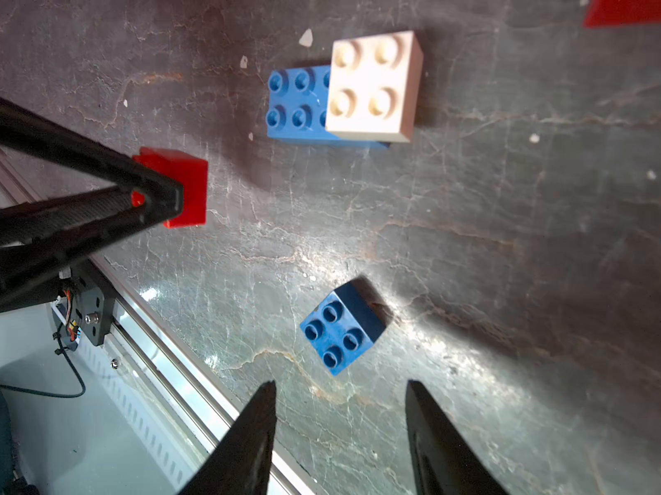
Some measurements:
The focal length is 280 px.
What's farther from the viewpoint: the point at (398, 325) or the point at (67, 454)?
Of the pair the point at (398, 325) and the point at (67, 454), the one farther out is the point at (67, 454).
How much is the distance from the point at (596, 340) to the point at (398, 325)?
Taking depth into account, the point at (596, 340) and the point at (398, 325) are 8.0 cm apart.
Is it the case that the point at (50, 156) is closer to the camera than the point at (160, 312)? Return a boolean.
true
How far would I have to move to get from the point at (55, 416) to the point at (50, 156) in a straight line?
Between the point at (55, 416) and the point at (50, 156), the distance is 50.7 cm.
Is the separation between the point at (296, 393) and the camera under 11 cm? Return a boolean.
false
Between the point at (55, 416) and the point at (596, 340), which is nearer the lens?
Measured from the camera, the closer of the point at (596, 340) and the point at (55, 416) is the point at (596, 340).
What is the distance between the point at (67, 454) and the point at (160, 312), measured point to point?
As the crow flies, the point at (67, 454) to the point at (160, 312) is 33.4 cm.
